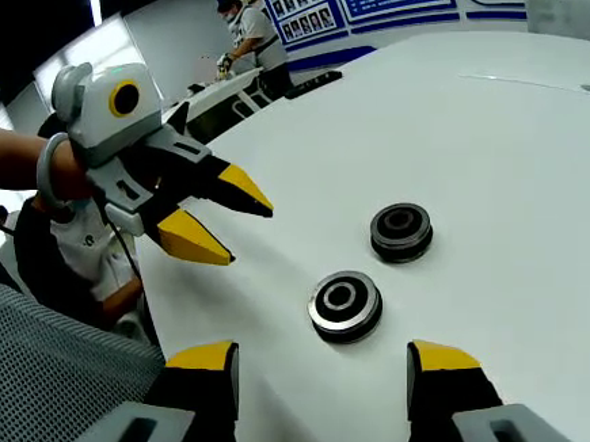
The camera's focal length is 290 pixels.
how far away is the spot at pixel 195,11 from the camera in this shot
Report lengths in metres.
3.59

Guess how far the spot at pixel 126,37 is from the lens. Report lengths in metres.
3.25

the depth at the spot at pixel 448,204? Report lengths in metres.
0.20

What is the depth value of the spot at pixel 514,247? Report lengths in metres.
0.15

Is the distance from the camera to the spot at pixel 509,61 smaller than the distance from the camera to the spot at pixel 175,19? Yes or no?
Yes.

How far off is the spot at pixel 217,109 from whoever took this picture? Report lengths in metres.
2.22

Tell me the distance between the spot at pixel 217,109 and the spot at pixel 509,61. Report lengths in metres.
2.21

How distant is the spot at pixel 195,11 from the spot at pixel 126,37? Report lengths in metres.
1.22

